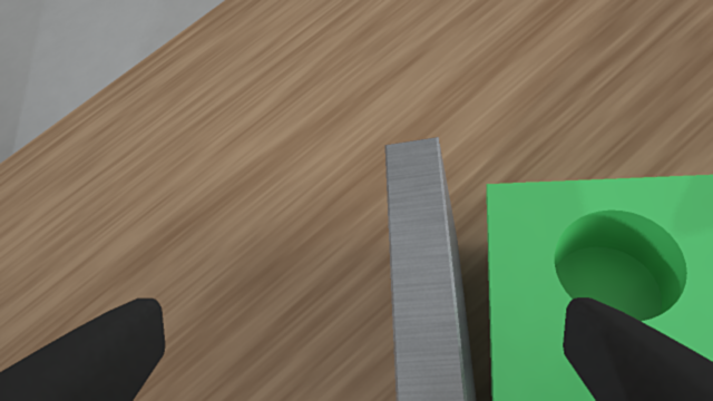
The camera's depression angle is 57°.
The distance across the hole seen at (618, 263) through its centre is 4.0 centimeters.
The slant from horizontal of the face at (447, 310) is 0°.
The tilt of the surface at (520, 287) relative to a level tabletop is 0°.
